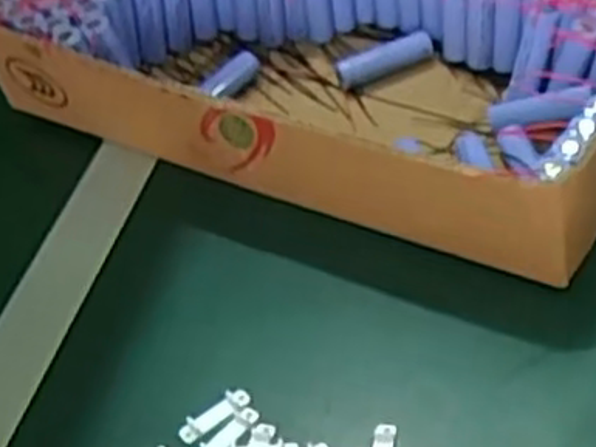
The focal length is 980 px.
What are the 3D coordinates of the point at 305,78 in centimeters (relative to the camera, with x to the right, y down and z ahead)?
(0.7, -9.6, 66.4)

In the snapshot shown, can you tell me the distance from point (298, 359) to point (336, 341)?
0.074ft

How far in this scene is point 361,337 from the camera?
19.88 inches

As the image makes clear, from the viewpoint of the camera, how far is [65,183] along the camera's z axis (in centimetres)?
72.0

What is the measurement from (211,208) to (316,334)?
125mm

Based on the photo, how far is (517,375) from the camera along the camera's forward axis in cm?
47.1

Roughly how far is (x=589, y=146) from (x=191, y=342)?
229 millimetres

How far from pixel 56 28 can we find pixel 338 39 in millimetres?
184

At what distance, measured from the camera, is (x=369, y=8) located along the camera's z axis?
0.686 meters

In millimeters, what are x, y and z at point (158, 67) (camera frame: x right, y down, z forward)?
(-91, -104, 690)

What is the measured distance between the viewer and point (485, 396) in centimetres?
46.8

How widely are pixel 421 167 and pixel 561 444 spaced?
5.91 inches

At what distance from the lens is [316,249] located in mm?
556

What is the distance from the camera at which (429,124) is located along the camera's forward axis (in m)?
0.608

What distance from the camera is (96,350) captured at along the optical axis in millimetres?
548

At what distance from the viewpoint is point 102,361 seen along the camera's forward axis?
0.542 meters

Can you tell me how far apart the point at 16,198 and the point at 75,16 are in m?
0.160

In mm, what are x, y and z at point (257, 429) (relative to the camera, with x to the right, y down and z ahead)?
(-19, 98, 470)
